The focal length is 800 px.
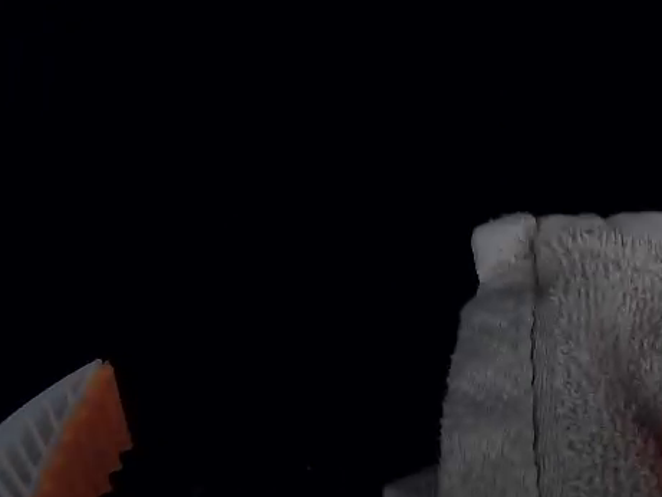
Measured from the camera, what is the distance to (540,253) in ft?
0.471

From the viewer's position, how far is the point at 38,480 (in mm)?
98

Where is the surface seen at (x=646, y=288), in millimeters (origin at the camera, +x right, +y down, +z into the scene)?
(59, 7, 139)

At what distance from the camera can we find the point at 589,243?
14.3 cm

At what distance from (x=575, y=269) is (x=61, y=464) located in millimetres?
97

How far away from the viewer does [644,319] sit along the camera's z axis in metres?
0.136

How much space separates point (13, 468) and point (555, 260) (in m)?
0.102

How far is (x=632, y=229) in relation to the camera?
143mm

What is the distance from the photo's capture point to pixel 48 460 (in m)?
0.102

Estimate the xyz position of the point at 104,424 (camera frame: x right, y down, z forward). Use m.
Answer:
(-0.037, 0.028, 0.120)

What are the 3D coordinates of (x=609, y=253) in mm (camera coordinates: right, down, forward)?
(52, 1, 142)

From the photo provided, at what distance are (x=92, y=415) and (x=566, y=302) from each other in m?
0.085

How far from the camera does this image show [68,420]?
110mm

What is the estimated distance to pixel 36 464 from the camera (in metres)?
0.101

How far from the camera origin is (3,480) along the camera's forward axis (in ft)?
0.318
